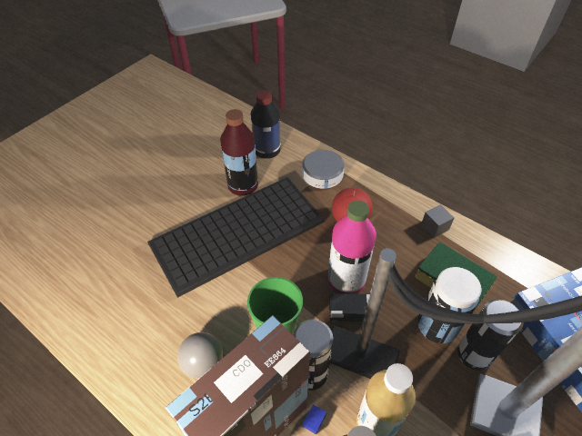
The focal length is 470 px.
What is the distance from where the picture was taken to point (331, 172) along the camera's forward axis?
935mm

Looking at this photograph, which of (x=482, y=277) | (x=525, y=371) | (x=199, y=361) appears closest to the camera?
(x=199, y=361)

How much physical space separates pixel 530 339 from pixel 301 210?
1.446ft

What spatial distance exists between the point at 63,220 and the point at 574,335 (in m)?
0.852

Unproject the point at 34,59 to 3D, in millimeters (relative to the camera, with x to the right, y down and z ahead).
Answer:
(-1276, -788, 2348)

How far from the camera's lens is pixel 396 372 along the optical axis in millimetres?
533

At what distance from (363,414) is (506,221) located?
1.303 m

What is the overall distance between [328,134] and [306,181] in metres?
1.078

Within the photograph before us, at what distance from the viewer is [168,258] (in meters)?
0.832

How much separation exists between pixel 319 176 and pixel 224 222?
0.679ft

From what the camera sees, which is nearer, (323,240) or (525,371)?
(525,371)

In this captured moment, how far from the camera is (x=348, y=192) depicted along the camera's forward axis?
85.8cm

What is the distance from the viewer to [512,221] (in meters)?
1.701

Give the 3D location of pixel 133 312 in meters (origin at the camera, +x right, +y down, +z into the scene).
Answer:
(-0.262, 0.158, 0.786)

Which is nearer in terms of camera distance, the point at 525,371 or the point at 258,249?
the point at 525,371

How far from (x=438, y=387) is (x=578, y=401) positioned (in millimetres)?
196

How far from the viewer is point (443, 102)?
2.124m

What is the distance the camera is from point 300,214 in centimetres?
89.1

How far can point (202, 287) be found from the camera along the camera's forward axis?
816 millimetres

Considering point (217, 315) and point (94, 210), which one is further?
point (94, 210)

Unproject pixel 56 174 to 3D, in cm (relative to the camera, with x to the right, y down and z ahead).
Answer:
(-48.8, -9.0, 98.4)

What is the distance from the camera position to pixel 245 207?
2.962 ft

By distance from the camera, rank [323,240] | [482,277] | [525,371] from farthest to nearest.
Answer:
[323,240] → [482,277] → [525,371]
